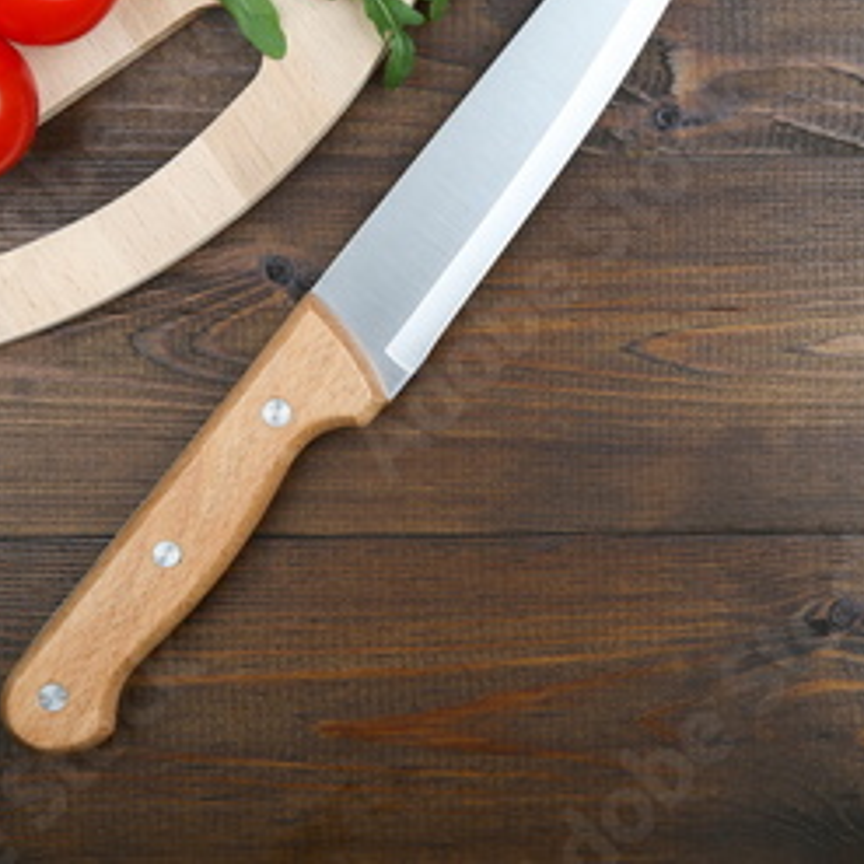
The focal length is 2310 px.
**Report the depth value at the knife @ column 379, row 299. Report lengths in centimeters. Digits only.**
57.3

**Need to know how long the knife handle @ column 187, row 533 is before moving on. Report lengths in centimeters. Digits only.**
12.9

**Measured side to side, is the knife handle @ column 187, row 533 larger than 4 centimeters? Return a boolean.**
false

